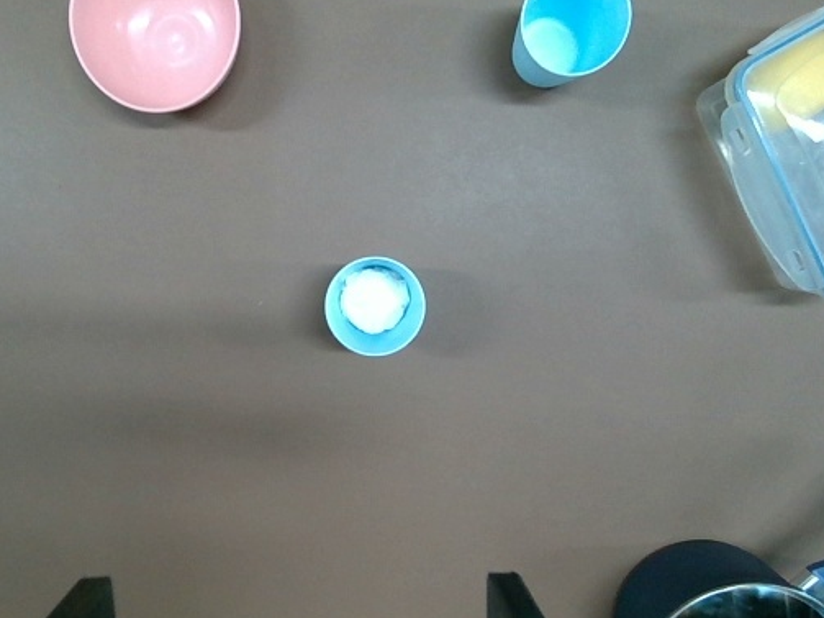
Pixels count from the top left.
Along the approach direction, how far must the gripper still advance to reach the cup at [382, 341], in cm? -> 37.8
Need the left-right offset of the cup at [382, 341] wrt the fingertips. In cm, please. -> right 4.6
